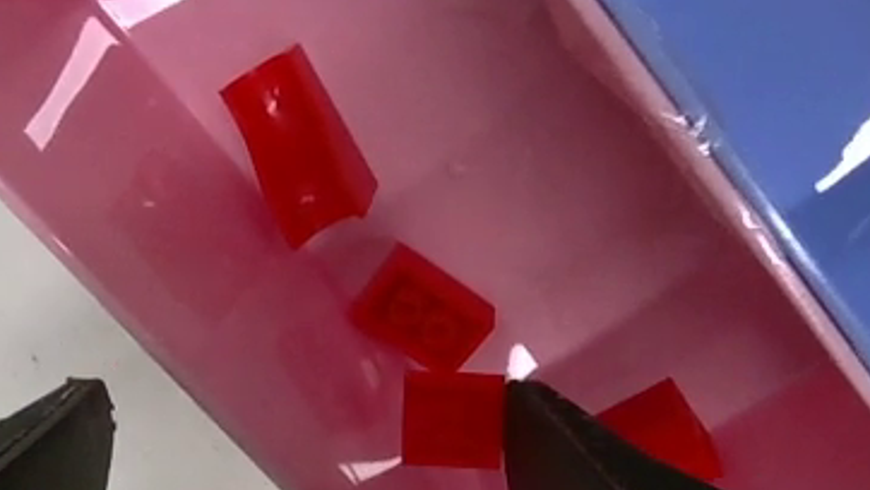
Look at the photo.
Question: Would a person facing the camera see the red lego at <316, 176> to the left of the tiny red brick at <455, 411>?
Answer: No.

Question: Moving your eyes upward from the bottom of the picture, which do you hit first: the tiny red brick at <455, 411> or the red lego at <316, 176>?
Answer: The tiny red brick.

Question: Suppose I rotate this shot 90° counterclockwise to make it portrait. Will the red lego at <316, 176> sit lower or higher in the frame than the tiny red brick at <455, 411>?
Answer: Lower.

